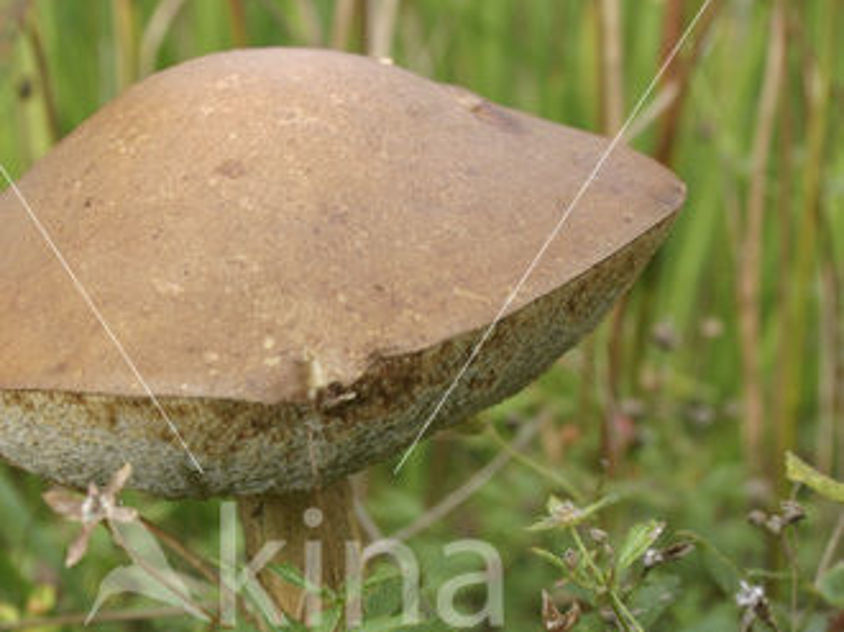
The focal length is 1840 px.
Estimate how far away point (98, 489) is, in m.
0.202
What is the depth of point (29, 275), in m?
0.199
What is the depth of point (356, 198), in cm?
19.4
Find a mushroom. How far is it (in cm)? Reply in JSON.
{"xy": [277, 326], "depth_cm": 18.4}
